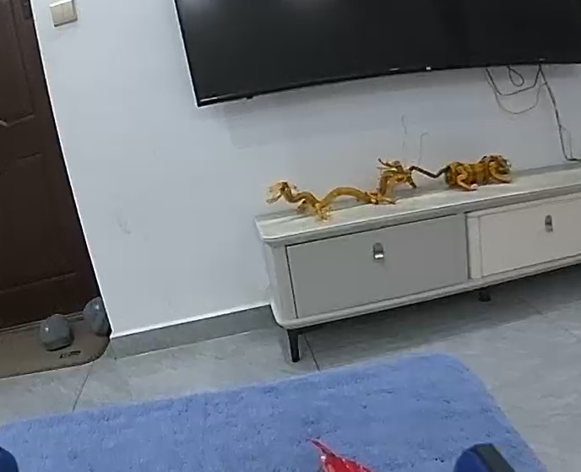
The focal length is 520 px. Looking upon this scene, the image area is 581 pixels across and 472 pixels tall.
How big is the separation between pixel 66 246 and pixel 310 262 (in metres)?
1.35

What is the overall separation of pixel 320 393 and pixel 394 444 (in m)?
0.12

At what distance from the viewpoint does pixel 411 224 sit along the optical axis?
1539mm

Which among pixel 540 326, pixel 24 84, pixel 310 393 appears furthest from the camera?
pixel 24 84

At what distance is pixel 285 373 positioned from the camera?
59.98 inches

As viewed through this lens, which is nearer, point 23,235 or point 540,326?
point 540,326

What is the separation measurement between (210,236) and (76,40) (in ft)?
2.70

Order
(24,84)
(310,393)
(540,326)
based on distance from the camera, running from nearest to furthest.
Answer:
1. (310,393)
2. (540,326)
3. (24,84)

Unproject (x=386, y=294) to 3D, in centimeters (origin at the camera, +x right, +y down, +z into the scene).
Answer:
(29.7, 17.5, 157.6)

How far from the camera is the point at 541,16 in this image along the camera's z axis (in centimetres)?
167.8

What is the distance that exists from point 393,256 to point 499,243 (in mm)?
379

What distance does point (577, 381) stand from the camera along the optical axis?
1.20 m

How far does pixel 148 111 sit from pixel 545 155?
1490 millimetres

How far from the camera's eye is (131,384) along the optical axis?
1605 mm

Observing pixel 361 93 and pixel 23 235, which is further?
pixel 23 235

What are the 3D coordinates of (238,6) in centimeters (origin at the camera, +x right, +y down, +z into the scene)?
(-14.8, -73.3, 152.9)

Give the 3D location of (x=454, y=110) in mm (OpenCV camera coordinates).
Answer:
(595, -461, 1776)

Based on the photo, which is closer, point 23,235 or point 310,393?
point 310,393

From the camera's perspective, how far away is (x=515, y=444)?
389 millimetres

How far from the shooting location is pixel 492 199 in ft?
5.15

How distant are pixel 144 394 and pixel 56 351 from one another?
0.66 m

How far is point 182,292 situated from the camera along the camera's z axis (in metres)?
1.79

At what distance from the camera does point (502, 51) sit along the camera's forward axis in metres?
1.69
